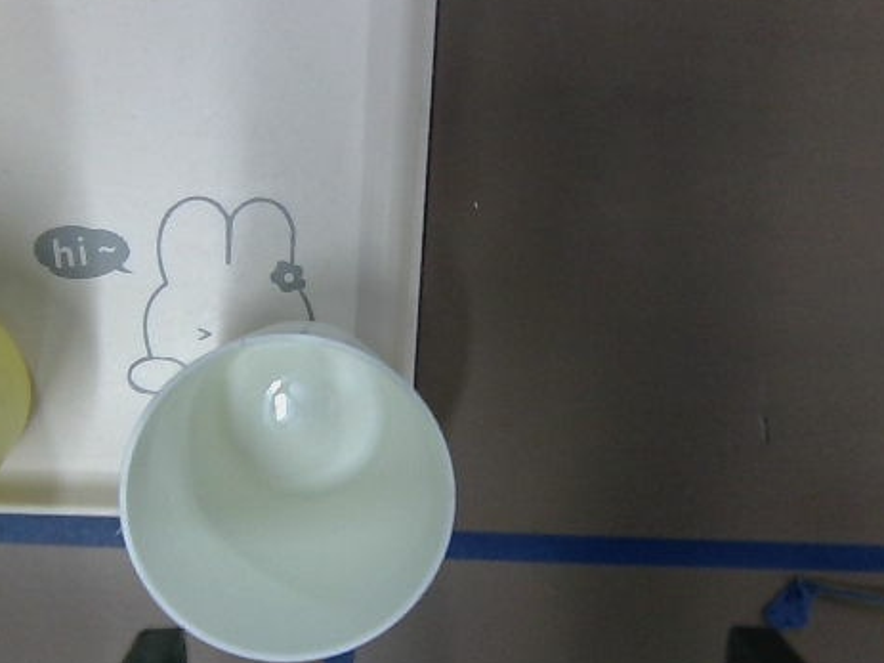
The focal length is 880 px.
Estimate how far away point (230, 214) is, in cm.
24.5
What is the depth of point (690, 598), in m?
0.28
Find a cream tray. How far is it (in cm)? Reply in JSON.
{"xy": [258, 92], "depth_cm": 24.0}
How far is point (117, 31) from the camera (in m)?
0.23
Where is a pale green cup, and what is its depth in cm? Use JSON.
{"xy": [287, 505], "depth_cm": 24.1}
